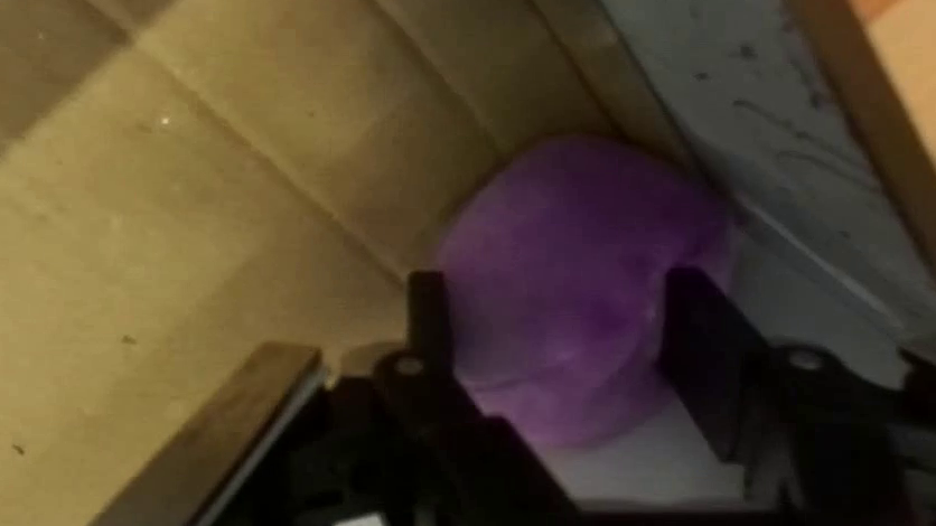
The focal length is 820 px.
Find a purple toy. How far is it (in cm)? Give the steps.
Pixel: (567, 236)
Edge pixels: (451, 221), (662, 340)
Span in the image = sqrt((662 - 451)^2 + (340 - 221)^2) = 242 px
Real span ≈ 4.9 cm
Depth = focal length * real span / span in the image = 820 * 4.9 / 242 = 16.6 cm
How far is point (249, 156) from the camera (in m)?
0.171
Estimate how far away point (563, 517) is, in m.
0.086
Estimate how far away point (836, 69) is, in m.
0.094
